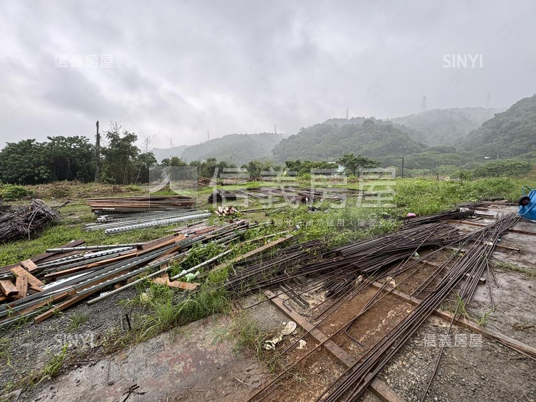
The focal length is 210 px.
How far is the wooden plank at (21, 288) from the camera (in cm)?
277.5
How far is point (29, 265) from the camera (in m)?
3.28
